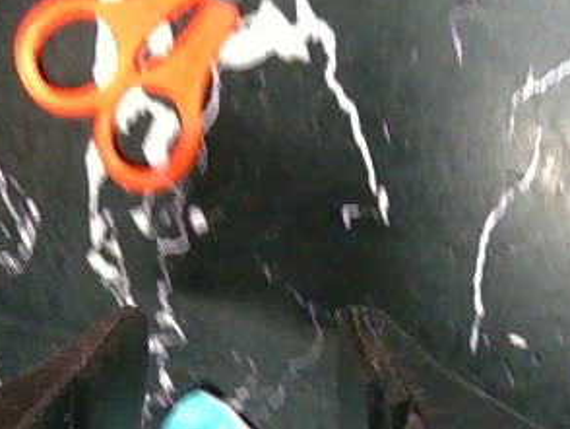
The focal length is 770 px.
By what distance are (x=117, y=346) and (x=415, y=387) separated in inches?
2.18

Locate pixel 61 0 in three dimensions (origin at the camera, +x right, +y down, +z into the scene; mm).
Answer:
(-48, -46, 164)

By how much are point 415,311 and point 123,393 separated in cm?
7.4

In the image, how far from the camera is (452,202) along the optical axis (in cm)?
16.7

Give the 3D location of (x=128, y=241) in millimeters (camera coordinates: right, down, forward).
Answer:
(-38, 7, 183)

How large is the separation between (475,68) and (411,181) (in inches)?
1.08

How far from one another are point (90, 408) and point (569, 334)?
0.114 m

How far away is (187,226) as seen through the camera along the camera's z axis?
0.179 metres

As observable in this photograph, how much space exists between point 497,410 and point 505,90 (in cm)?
8.4

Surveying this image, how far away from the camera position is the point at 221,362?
19.2 centimetres

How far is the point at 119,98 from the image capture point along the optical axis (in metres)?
0.169

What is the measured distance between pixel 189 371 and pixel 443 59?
99 mm

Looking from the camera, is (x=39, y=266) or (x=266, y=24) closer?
(x=266, y=24)

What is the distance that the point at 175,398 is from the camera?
0.199 m

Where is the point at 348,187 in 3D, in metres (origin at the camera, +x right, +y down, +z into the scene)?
(0.014, -0.006, 0.170)

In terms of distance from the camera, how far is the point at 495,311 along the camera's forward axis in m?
0.175

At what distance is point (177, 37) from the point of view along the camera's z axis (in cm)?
16.3

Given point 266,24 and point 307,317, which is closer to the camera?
point 266,24

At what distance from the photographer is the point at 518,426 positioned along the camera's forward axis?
85mm

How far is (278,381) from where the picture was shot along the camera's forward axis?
192 millimetres
